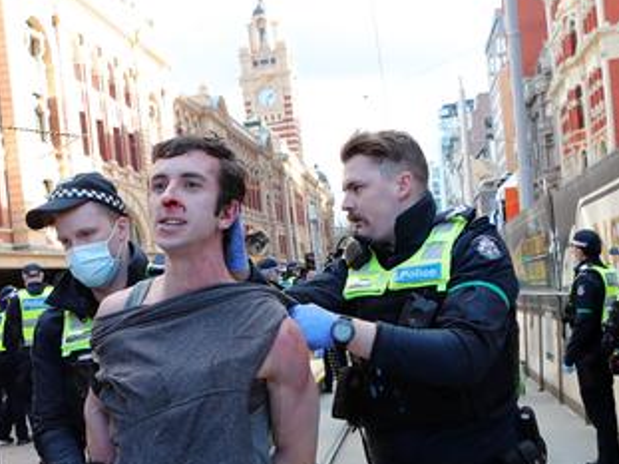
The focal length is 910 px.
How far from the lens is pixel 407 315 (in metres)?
2.73

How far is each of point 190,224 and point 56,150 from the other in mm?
34876

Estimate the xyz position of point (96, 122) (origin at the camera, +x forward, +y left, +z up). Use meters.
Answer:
(41.10, 9.76, 5.04)

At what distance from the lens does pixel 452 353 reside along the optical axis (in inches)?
98.1

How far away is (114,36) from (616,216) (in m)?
39.0

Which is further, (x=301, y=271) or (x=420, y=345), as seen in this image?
(x=301, y=271)

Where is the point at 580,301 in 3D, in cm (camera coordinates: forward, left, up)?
(756, -214, -56)

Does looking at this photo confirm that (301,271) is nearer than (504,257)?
No

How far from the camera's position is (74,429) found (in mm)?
3217

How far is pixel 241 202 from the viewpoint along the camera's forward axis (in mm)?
2337

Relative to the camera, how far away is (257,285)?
2252mm

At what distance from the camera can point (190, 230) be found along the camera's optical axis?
218cm

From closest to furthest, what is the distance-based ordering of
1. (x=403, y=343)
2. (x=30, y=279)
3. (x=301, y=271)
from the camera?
(x=403, y=343)
(x=30, y=279)
(x=301, y=271)

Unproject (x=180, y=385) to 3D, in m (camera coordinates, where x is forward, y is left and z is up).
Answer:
(2.00, 0.29, -0.34)

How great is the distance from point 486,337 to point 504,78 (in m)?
77.8

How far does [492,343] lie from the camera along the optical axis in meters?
2.61

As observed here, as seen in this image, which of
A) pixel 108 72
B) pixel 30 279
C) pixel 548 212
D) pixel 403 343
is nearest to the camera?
pixel 403 343

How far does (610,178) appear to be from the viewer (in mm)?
10156

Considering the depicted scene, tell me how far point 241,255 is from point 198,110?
199 ft

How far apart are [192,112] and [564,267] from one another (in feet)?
163

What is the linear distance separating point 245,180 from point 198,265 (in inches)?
10.8

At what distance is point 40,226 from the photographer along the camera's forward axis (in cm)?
328

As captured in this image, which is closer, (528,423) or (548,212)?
(528,423)
